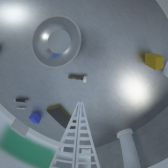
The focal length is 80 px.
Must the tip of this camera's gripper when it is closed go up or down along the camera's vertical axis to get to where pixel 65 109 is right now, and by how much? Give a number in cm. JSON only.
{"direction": "down", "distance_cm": 5.7}

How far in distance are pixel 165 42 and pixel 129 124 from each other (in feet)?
1.19

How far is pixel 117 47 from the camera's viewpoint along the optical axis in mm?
149

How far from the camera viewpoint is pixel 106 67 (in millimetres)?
174

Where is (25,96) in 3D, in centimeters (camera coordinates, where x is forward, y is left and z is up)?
(23.8, 21.8, -4.6)

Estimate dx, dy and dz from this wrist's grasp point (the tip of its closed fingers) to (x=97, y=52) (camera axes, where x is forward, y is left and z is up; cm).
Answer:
(4.8, -3.4, 9.5)

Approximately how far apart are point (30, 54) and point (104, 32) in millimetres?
185

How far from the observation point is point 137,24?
11.5cm

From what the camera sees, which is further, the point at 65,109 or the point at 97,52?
the point at 65,109

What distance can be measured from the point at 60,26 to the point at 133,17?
162 mm

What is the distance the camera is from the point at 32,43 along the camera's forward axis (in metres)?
0.12

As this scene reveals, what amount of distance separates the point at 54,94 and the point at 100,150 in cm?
60.6

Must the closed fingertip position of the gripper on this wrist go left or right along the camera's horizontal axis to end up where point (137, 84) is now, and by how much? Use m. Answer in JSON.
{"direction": "right", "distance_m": 0.157}

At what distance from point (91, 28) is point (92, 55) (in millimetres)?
60

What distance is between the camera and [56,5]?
0.11 metres

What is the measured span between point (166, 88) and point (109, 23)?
0.32 metres

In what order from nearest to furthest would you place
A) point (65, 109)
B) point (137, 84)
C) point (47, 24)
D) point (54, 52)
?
point (47, 24)
point (54, 52)
point (137, 84)
point (65, 109)

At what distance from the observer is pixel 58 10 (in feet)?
0.37

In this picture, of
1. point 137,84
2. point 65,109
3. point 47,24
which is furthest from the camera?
point 65,109

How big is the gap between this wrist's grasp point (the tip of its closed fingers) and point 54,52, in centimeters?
12.4

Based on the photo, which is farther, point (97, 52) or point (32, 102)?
point (32, 102)

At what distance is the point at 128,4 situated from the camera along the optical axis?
9.2 centimetres

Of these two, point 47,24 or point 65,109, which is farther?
point 65,109

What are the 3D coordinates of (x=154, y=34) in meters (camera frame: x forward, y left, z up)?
(0.116, -0.180, 0.128)

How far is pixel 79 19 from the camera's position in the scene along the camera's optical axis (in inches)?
4.90

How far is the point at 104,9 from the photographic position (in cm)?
10.9

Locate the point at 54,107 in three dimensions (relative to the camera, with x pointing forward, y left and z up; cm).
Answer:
(24.0, 9.7, -7.7)
